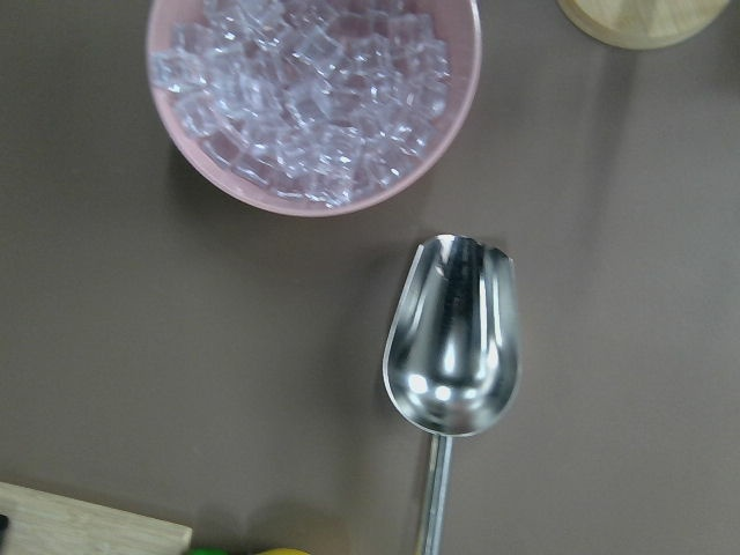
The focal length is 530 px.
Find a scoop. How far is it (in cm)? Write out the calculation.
Position in the image: (451, 359)
Opposite edges: (389, 394), (512, 394)
Size in the image = 512 - 389 = 123 px
True size ~ 8.9 cm
Distance = focal length * true size / size in the image = 530 * 8.9 / 123 = 38.3 cm
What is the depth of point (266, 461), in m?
0.426
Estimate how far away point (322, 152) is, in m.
0.365
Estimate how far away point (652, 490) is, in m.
0.424
